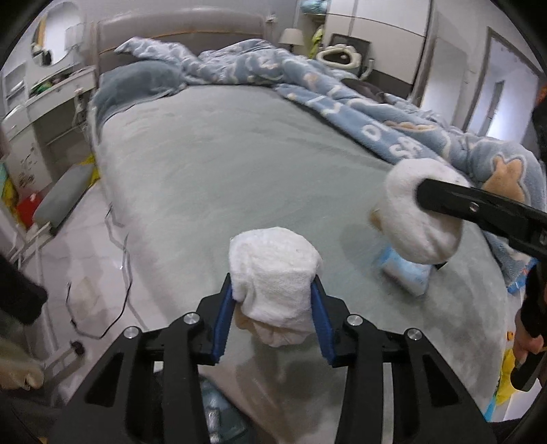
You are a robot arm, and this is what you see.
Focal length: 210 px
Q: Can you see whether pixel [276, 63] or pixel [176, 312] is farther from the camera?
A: Farther: pixel [276, 63]
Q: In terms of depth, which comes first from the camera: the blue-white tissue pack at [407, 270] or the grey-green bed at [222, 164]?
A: Going with the blue-white tissue pack.
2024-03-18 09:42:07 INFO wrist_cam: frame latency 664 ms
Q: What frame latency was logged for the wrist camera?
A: The logged frame latency was 664 ms.
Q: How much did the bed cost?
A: The photo doesn't show what the bed cost, so I can't tell.
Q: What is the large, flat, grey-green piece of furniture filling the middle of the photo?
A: It is a bed.
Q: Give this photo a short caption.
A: Black grippers in a bedroom
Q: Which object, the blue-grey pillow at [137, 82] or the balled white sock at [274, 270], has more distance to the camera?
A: The blue-grey pillow is the more distant one.
